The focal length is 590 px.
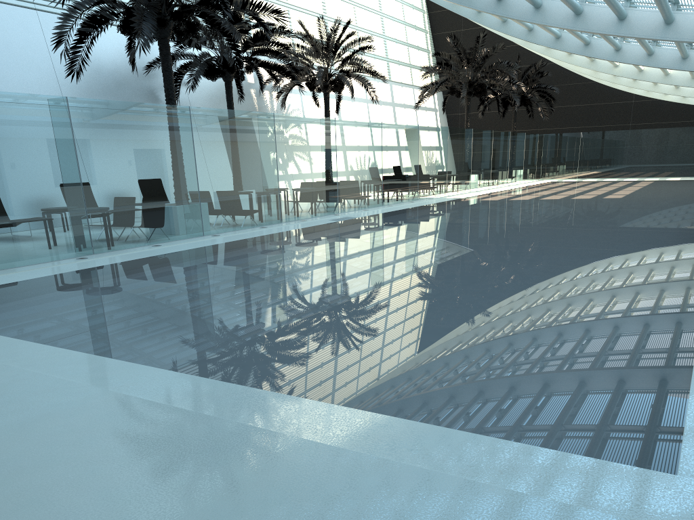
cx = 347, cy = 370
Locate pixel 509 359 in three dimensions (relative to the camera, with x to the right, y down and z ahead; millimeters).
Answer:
(1286, -84, 4661)

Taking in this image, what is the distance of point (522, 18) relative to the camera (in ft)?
45.8

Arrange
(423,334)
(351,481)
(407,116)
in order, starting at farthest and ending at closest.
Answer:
1. (407,116)
2. (423,334)
3. (351,481)

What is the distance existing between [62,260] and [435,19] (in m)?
36.7

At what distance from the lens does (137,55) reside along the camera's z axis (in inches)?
750

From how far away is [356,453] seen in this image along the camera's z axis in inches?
124

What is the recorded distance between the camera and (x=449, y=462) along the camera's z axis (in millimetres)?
3071

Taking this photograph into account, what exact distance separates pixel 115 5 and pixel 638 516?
15083mm

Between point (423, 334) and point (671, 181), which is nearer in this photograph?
point (423, 334)

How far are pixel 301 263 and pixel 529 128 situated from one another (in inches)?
1322

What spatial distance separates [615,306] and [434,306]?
6.14 ft

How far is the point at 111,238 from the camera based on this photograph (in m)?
11.1

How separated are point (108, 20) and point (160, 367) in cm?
1160

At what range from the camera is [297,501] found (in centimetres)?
272

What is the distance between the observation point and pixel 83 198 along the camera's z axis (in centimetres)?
1049

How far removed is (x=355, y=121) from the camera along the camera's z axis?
58.1 ft

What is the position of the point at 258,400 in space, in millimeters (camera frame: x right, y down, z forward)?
(-597, 207, 3985)

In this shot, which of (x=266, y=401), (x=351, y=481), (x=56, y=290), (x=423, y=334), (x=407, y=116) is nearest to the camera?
(x=351, y=481)

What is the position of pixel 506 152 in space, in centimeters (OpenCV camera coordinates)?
(821, -1118, 3039)

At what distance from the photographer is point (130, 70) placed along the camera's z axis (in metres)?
18.8

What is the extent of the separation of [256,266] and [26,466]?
6537 mm

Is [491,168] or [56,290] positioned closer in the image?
[56,290]

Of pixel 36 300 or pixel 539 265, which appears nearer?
pixel 36 300
